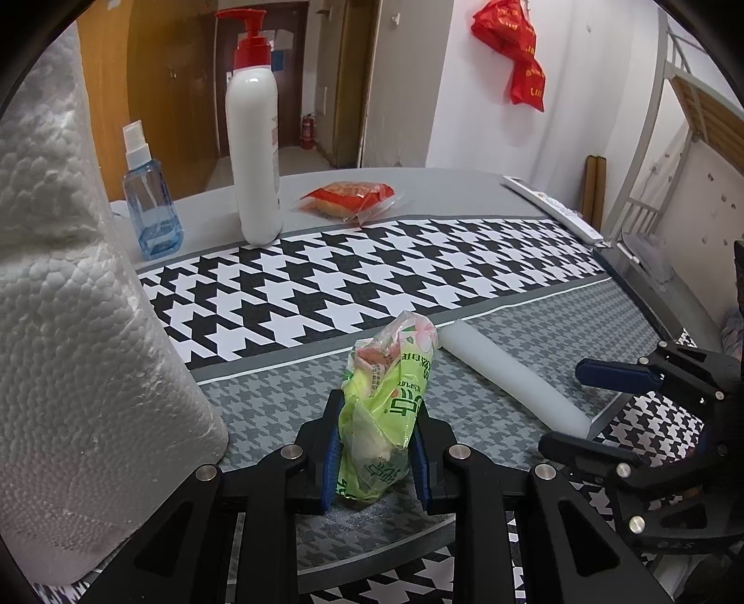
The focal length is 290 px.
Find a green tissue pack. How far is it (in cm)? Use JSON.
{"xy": [388, 402], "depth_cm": 9.3}
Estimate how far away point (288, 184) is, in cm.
31.1
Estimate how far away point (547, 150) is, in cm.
125.7
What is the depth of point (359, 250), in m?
0.224
